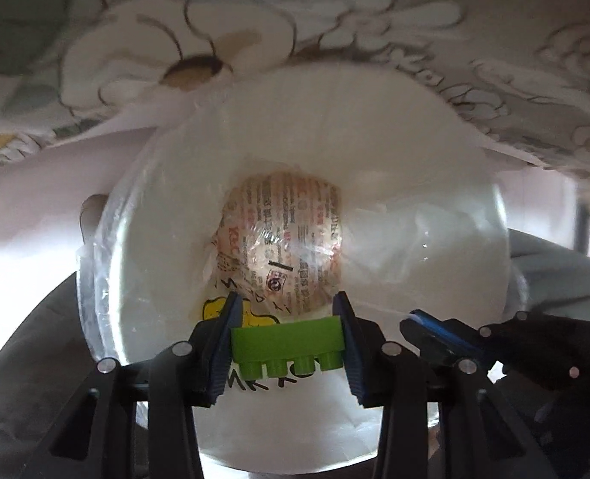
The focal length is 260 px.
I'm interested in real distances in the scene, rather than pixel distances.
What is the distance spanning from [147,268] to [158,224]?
0.071 ft

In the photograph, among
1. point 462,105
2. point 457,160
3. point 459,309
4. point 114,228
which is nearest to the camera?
point 114,228

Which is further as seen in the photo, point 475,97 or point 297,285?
point 297,285

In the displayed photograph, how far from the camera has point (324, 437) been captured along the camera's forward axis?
0.521 feet

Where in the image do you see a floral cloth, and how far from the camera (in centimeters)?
(201, 36), 6.0 centimeters

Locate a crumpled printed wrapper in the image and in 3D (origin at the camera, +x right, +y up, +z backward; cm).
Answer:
[283,238], at (-1.7, 0.2, -38.1)

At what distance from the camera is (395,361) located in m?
0.071

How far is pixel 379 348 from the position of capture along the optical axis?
0.081 meters

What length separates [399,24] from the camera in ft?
0.202

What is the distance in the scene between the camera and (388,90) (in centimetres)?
10.3

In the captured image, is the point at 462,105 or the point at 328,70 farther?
the point at 462,105

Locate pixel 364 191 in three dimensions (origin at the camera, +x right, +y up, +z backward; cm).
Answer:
(7.4, 5.1, -27.0)

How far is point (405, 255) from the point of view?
239mm

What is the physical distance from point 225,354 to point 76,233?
1.289 ft

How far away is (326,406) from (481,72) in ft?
0.815

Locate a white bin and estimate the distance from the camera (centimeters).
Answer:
(150,293), 11.4 centimeters

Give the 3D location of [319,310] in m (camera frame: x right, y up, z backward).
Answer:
(0.034, -0.098, -0.353)

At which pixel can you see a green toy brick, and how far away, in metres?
(287, 342), 0.091 metres

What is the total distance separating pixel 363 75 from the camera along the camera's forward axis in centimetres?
9.4

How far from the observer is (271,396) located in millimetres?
197

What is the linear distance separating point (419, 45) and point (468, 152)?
7.5cm
